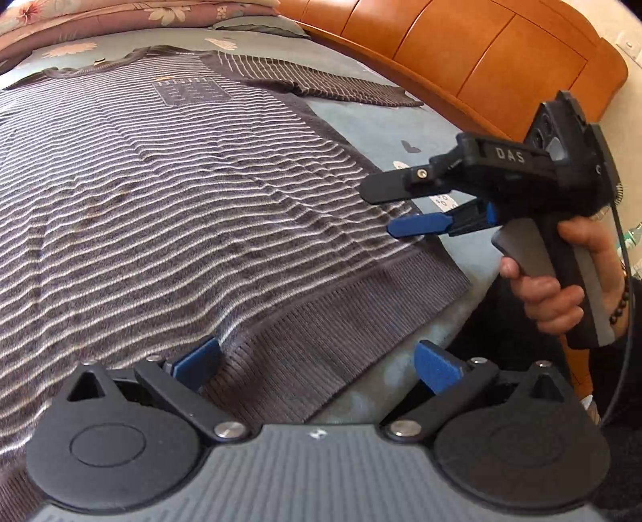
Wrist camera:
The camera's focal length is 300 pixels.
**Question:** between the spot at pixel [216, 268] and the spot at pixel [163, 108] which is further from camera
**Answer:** It would be the spot at pixel [163, 108].

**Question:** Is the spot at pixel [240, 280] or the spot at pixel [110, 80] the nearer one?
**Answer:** the spot at pixel [240, 280]

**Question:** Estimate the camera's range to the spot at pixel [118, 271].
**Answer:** About 14.8 centimetres from the camera.

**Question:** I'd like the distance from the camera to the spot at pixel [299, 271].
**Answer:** Looks like 19.7 centimetres.

